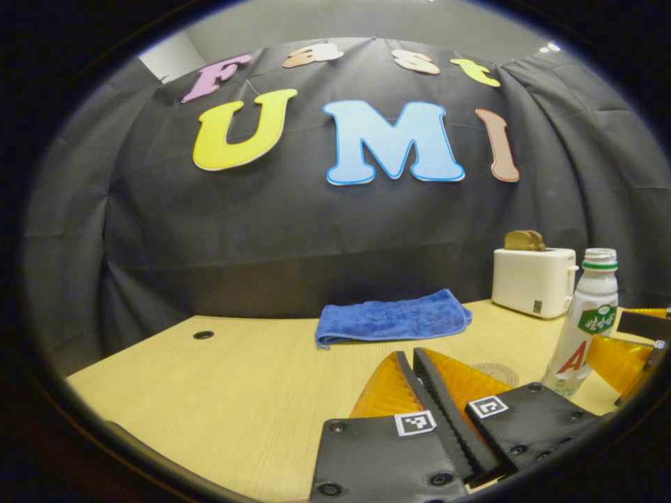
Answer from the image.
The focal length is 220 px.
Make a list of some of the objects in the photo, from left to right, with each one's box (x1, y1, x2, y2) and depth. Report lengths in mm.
- yellow letter: [193, 89, 297, 170]; 504 mm
- blue towel: [315, 289, 472, 349]; 461 mm
- blue letter: [323, 100, 465, 185]; 543 mm
- orange letter: [475, 108, 519, 182]; 554 mm
- bread slice: [504, 230, 546, 251]; 405 mm

